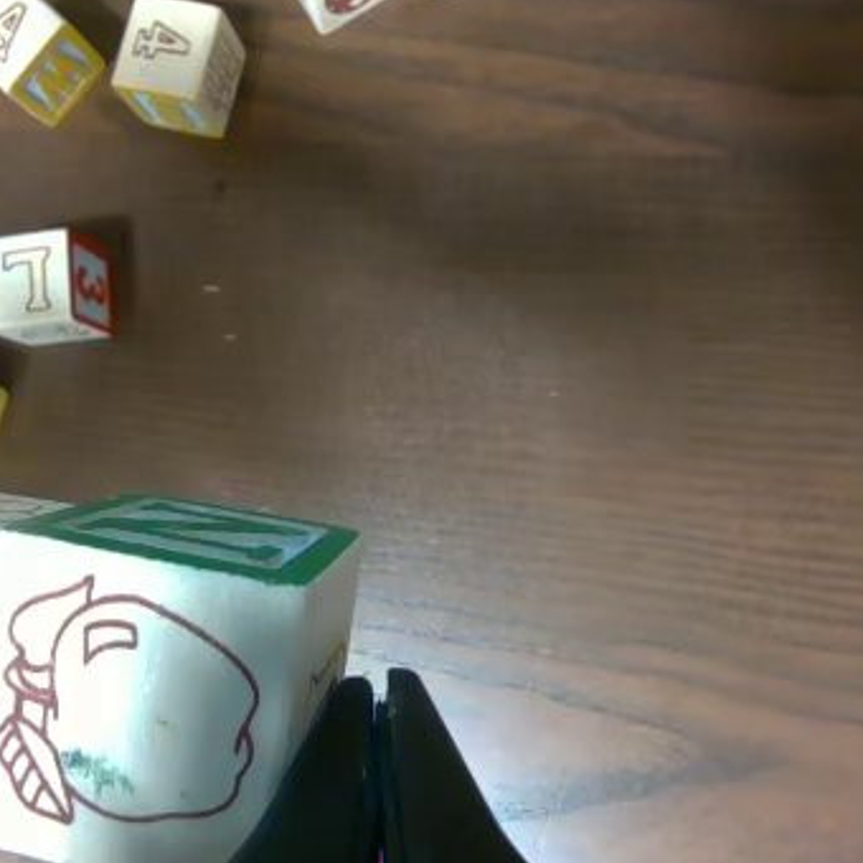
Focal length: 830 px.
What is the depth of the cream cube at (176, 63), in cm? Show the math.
True size ≈ 3.6 cm
Opposite edges: (123, 49), (238, 80)
Size in pixels = √((238 - 123)² + (80 - 49)²) = 119 px
Distance from the camera = focal length · true size / size in pixels = 830 · 3.6 / 119 = 25.1 cm
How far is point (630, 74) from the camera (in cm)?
25.4
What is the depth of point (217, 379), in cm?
27.1
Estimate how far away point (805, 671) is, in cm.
23.7
